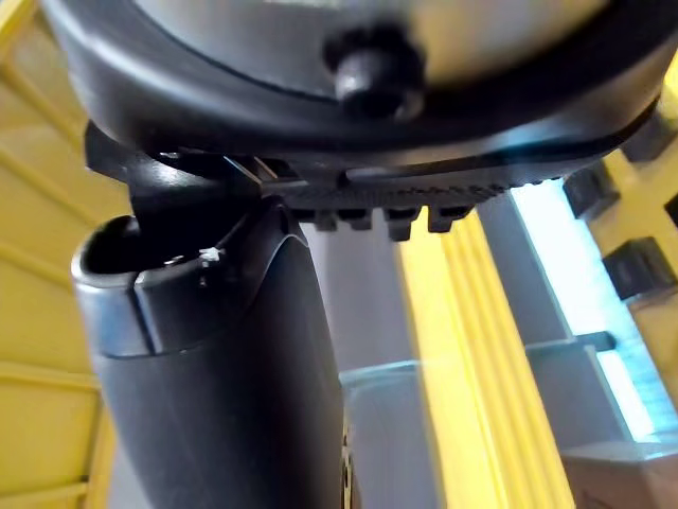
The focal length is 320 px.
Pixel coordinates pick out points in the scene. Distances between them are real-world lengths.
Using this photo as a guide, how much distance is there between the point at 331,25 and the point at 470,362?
0.788 feet

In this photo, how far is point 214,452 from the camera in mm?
62

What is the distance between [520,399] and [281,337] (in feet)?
0.74

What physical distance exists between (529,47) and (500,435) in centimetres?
24.6

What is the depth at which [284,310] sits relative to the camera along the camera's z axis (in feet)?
0.23

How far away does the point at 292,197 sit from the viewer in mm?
77

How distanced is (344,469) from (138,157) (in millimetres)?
97

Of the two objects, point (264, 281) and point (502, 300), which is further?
point (502, 300)

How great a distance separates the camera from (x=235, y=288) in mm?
59

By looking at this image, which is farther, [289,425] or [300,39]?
[289,425]

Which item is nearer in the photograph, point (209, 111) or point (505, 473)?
point (209, 111)

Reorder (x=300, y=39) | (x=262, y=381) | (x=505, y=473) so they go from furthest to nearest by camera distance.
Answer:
(x=505, y=473) → (x=262, y=381) → (x=300, y=39)

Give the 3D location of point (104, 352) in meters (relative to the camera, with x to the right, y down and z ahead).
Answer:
(-0.045, 0.017, 0.059)

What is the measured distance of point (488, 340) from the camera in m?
0.24

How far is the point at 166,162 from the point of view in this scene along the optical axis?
63 millimetres

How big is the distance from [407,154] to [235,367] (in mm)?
50

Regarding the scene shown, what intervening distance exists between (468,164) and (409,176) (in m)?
0.01

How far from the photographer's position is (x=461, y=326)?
9.63 inches

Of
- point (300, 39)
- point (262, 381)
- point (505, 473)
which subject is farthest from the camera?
point (505, 473)

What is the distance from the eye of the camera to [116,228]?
0.223 ft

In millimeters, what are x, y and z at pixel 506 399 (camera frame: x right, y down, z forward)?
(114, 99, 228)

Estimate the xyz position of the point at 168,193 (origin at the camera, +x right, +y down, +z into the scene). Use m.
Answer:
(-0.036, -0.013, 0.065)

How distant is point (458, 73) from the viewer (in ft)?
0.16
